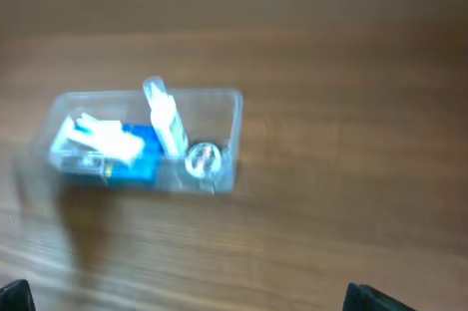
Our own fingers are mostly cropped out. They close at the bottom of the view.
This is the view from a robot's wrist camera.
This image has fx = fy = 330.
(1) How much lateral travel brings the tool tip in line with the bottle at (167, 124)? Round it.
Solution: 2 inches left
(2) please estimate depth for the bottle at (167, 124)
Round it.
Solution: about 19 inches
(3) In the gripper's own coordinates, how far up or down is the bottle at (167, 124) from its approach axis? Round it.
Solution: 2 inches down
